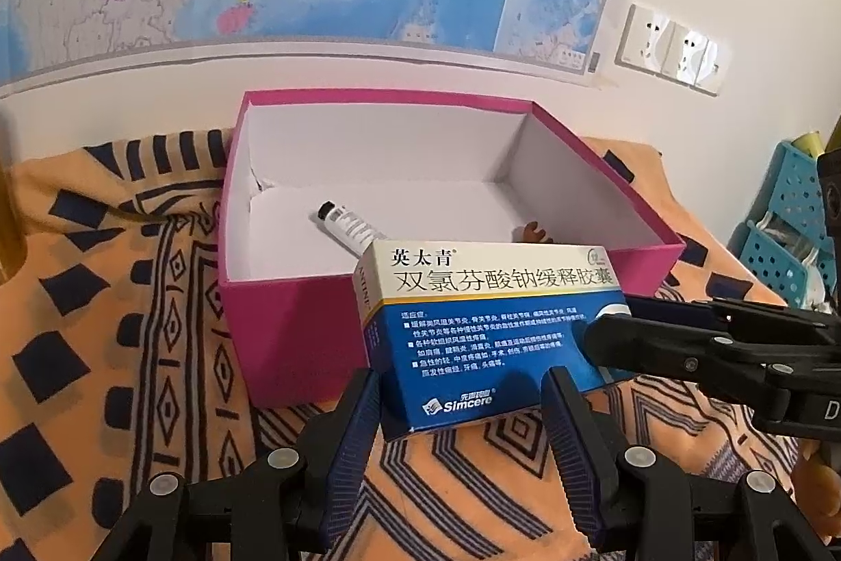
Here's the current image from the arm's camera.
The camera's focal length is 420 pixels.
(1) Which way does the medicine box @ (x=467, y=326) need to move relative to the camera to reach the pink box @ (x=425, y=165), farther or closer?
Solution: Farther
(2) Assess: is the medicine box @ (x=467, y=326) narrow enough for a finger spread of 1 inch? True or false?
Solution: False
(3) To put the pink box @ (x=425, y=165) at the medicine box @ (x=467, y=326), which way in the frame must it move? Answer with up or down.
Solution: Down
